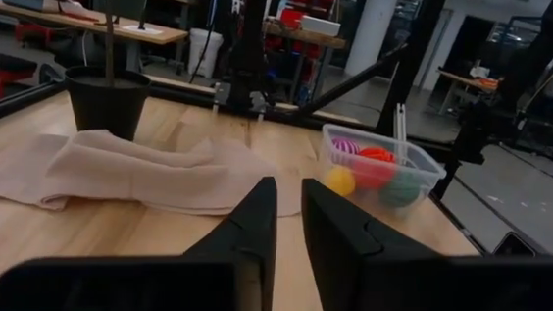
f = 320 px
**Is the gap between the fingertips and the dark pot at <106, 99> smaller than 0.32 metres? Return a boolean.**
False

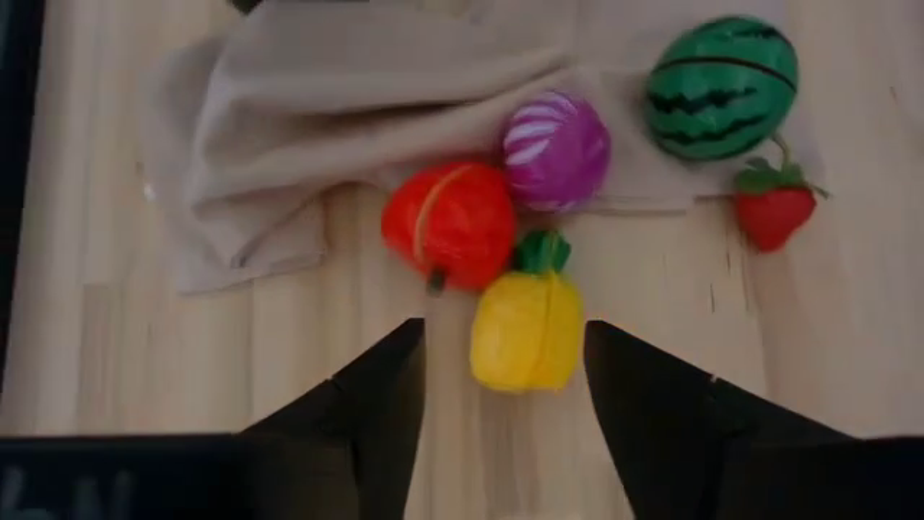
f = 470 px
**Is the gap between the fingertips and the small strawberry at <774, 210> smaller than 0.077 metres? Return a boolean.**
False

